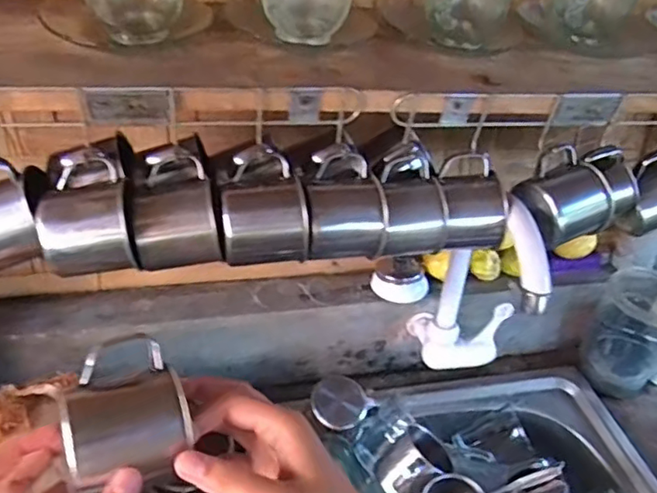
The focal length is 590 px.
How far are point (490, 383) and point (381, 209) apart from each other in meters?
0.454

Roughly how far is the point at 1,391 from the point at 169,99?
1.186ft

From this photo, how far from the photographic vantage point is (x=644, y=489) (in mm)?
686

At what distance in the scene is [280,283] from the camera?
2.514 ft

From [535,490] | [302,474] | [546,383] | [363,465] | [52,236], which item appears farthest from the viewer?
[546,383]

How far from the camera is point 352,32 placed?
0.531m

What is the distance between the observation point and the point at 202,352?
71.4 centimetres

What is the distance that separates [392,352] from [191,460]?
513 millimetres

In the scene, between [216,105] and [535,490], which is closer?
[216,105]

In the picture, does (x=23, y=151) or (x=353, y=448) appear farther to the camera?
(x=353, y=448)

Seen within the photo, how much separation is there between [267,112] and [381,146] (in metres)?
0.111

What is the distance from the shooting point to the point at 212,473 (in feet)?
0.977

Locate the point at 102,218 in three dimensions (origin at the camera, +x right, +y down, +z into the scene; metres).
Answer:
(-0.160, -0.020, 0.414)

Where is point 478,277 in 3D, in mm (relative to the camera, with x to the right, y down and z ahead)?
(197, 40, 779)

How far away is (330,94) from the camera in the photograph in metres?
0.463

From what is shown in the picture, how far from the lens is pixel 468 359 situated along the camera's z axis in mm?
717

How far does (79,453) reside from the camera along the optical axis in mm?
289

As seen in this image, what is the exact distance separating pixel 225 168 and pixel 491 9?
0.953 feet

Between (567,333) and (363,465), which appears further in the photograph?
(567,333)

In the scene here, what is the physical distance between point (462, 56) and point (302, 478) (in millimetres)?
401

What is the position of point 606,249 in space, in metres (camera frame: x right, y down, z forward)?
(0.393, 0.004, 0.843)

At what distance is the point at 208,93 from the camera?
0.444 meters

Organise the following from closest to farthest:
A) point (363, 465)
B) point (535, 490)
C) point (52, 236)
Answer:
point (52, 236), point (535, 490), point (363, 465)
